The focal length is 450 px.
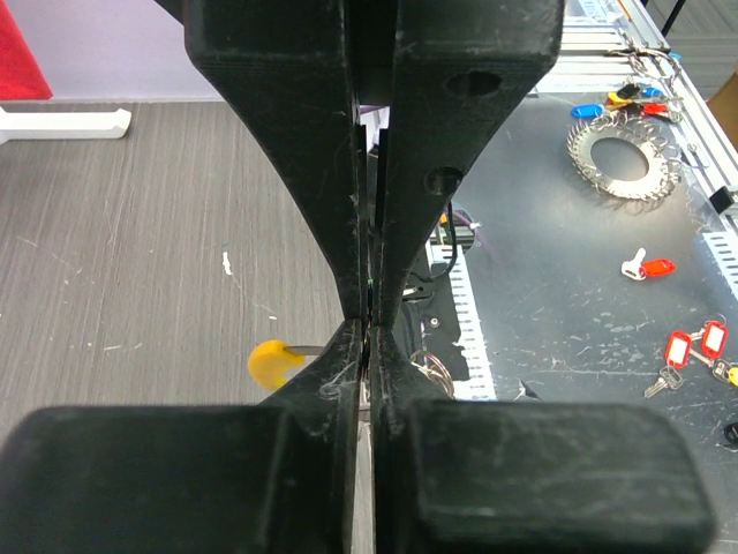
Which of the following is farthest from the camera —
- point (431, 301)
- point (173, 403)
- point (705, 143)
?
point (705, 143)

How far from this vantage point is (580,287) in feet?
1.80

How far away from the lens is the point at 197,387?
1.513ft

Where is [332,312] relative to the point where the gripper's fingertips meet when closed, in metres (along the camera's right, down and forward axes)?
(-0.039, 0.021, 0.363)

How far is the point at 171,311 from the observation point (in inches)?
19.62

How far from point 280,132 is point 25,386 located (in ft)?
1.68

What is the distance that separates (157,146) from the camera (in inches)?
24.04

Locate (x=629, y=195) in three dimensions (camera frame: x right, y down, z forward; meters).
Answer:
(0.360, -0.115, 0.620)

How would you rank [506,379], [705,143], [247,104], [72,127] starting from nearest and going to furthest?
[247,104] → [506,379] → [72,127] → [705,143]

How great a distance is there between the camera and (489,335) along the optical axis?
510mm

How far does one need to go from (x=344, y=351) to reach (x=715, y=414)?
0.55 metres

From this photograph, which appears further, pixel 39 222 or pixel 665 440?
pixel 39 222

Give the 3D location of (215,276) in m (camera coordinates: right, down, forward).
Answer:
(-0.178, -0.003, 0.522)

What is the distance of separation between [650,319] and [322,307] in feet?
1.28

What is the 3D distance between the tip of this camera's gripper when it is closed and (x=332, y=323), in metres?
0.36

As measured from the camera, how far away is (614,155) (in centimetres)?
66.1

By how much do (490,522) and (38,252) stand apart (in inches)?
24.83

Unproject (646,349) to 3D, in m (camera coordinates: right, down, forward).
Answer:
(0.319, 0.081, 0.514)

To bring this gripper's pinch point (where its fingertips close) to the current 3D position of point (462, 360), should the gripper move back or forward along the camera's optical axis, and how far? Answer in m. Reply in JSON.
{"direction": "forward", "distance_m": 0.343}

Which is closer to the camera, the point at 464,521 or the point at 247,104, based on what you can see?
the point at 464,521

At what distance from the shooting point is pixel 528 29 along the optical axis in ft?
0.19

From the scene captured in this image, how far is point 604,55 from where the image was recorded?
2.545ft

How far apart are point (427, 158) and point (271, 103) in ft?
0.10

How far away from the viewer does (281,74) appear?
2.48 inches

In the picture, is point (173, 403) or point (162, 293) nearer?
point (173, 403)

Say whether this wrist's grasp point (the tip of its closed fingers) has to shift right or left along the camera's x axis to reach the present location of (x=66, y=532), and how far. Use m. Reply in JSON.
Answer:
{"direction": "left", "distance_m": 0.018}

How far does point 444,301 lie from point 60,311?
1.400 feet
